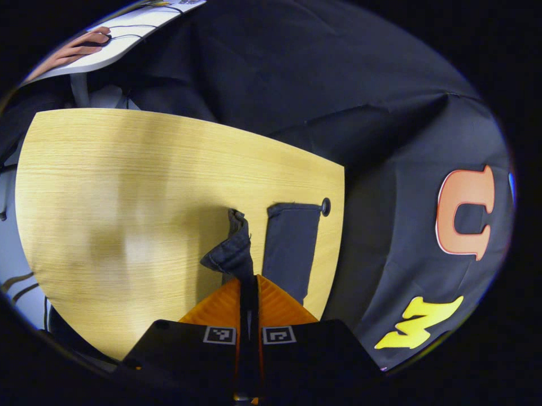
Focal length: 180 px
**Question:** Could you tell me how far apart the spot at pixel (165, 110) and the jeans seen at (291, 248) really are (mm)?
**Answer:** 798 millimetres

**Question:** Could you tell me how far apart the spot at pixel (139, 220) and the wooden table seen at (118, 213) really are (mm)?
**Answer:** 31 millimetres

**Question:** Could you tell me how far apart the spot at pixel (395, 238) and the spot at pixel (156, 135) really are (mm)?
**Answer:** 630 millimetres

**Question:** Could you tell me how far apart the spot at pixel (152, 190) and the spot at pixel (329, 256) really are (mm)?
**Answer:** 511 millimetres

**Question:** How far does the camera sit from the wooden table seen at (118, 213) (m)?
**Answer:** 0.158 metres

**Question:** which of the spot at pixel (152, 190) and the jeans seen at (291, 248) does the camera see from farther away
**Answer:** the jeans seen at (291, 248)

